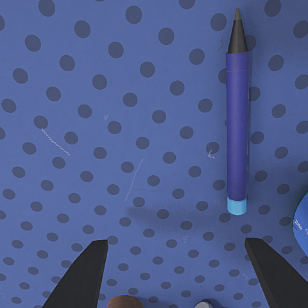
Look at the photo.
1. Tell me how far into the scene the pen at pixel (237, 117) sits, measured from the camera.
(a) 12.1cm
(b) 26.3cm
a
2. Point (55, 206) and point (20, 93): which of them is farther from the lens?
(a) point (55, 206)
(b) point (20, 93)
a
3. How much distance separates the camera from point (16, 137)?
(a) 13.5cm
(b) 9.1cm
a
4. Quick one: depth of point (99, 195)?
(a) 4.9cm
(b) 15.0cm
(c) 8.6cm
b
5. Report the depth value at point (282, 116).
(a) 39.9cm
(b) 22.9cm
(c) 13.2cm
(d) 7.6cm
c
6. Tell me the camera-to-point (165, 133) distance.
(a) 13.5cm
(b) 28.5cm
a
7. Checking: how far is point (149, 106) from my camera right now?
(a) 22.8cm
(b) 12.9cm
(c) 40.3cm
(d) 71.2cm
b
